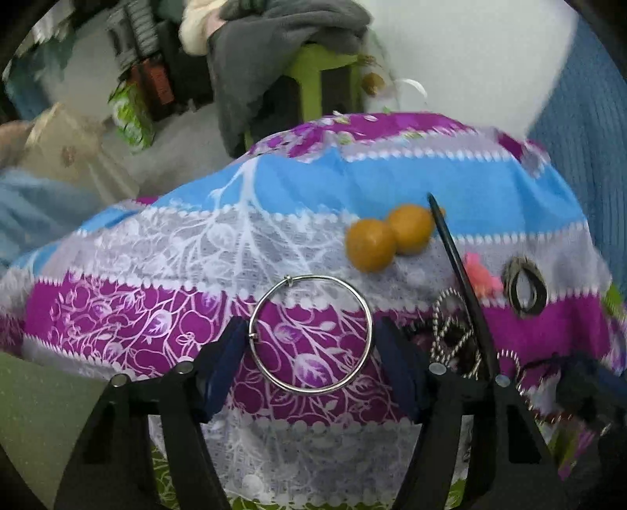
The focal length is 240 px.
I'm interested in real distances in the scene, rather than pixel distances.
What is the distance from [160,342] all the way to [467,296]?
0.179 metres

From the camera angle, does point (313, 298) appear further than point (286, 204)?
No

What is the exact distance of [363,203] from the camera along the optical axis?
0.479ft

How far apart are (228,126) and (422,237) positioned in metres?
0.651

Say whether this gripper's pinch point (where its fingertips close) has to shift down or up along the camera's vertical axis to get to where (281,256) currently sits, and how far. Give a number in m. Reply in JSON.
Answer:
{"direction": "up", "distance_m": 0.036}

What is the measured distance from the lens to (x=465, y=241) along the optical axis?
14.5cm

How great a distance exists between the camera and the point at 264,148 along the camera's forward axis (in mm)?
266

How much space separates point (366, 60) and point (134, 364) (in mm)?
713

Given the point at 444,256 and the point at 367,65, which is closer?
the point at 444,256

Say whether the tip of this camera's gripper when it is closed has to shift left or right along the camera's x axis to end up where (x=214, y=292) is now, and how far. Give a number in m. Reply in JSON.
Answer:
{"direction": "left", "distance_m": 0.052}

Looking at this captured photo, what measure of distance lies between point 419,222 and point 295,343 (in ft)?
0.308

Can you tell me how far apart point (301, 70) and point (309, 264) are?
16.88 inches

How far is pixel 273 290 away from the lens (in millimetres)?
125

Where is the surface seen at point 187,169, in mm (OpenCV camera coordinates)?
(-489, -353, 820)

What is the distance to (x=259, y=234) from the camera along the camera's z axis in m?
0.138

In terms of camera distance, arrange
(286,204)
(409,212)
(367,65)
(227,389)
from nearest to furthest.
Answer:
1. (227,389)
2. (409,212)
3. (286,204)
4. (367,65)

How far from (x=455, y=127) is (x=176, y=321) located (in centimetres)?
25.4

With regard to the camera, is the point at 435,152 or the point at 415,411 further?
the point at 435,152

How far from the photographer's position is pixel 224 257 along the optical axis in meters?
0.130

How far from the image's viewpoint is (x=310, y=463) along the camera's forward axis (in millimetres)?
86

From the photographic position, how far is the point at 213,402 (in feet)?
0.221

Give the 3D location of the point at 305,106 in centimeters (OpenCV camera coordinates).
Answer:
(-1.2, -32.2, 44.0)

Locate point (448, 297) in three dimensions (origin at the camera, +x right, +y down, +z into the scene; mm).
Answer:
(81, 23, 123)

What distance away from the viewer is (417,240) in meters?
0.125

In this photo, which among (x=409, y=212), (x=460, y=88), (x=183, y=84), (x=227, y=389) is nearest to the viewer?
(x=227, y=389)

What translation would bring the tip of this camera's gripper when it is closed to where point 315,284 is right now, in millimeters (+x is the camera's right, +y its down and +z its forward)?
(3, -21, 1)

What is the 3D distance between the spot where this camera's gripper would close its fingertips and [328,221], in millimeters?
60
